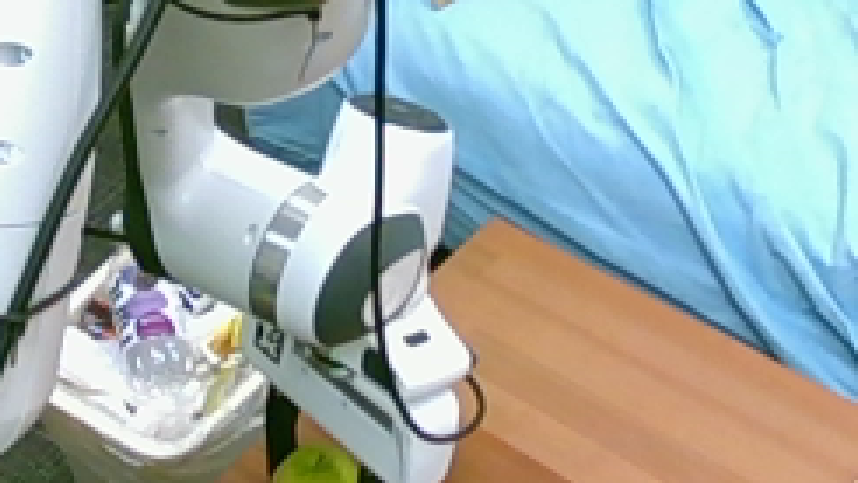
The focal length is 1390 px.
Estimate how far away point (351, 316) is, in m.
0.83
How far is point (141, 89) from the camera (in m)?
0.76
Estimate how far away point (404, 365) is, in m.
0.92
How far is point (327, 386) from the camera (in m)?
1.00
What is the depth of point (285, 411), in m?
1.06
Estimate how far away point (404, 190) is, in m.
0.86
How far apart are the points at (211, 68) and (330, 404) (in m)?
0.38
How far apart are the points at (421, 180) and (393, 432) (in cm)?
18.5
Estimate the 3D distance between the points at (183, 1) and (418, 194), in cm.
25.8
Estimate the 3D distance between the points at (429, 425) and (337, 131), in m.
0.21
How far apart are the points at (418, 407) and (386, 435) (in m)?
0.04
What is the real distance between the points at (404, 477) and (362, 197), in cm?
22.1
